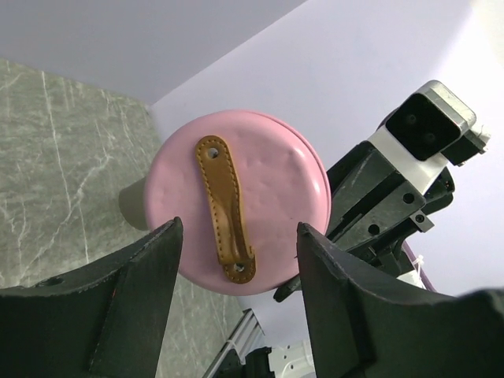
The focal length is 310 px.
To bring the tool in line with the pink lid @ (284, 184), nudge it right.
Measured left/right from the fingertips, the pliant brown strap @ (235, 252) sits 0.2cm left.
Ignoring sideways offset, the pink lid @ (284, 184) is ahead of the fingertips along the gripper's pointing direction by 2.2cm.
